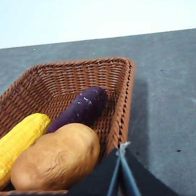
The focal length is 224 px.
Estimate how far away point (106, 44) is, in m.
0.67
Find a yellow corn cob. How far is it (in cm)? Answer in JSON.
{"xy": [4, 151], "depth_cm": 24.2}
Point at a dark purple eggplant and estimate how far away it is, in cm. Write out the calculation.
Position in the image: (79, 108)
Edges: (68, 105), (90, 126)
Span in pixels = √((90 − 68)² + (126 − 105)²) = 30 px
Physical span ≈ 4.1 cm
Distance = focal length × physical span ÷ span in pixels = 224 × 4.1 ÷ 30 = 30.6 cm
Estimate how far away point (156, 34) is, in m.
0.69
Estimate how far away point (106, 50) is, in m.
0.63
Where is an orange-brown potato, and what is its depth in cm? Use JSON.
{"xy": [57, 156], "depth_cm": 20.9}
